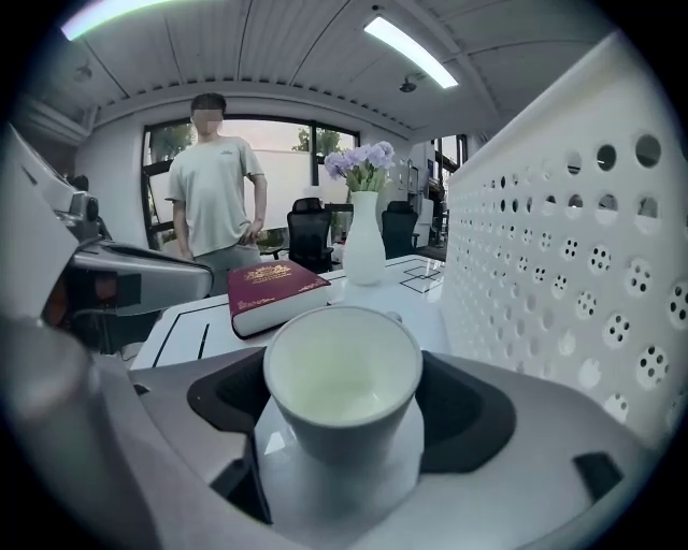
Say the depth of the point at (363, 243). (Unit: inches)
14 in, roughly.
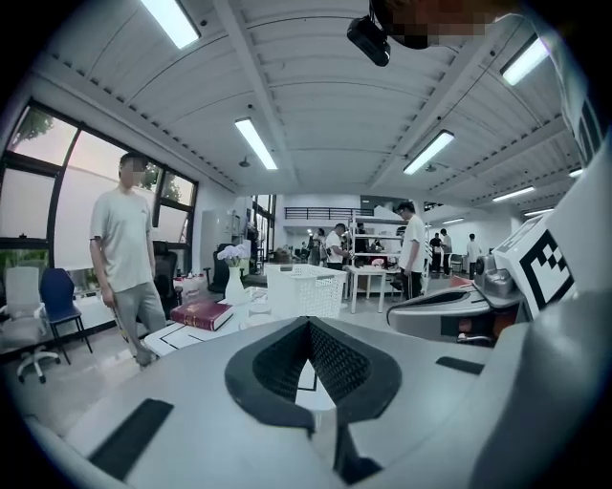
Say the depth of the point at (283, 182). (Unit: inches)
149 in, roughly.
